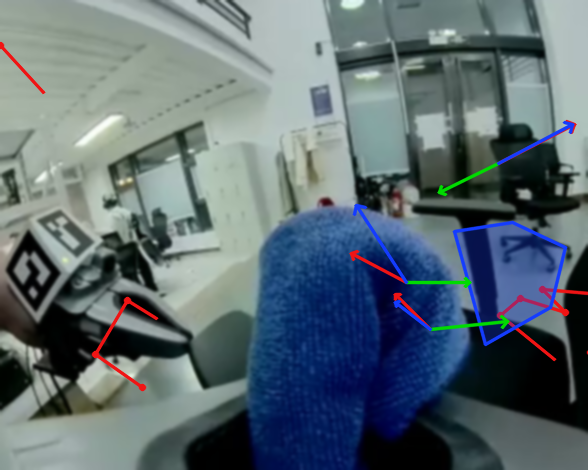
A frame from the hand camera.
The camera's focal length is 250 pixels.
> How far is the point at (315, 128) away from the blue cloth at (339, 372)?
391 centimetres.
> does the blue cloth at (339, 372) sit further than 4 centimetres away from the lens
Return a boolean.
True
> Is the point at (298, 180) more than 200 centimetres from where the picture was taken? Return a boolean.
True
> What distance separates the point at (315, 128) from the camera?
359 centimetres.
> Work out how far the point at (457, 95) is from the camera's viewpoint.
312 centimetres.
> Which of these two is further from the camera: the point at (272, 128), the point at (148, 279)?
The point at (272, 128).
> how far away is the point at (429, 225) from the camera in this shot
295 centimetres.
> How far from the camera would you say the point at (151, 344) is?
21 centimetres.
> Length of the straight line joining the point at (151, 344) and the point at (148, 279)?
370 centimetres.
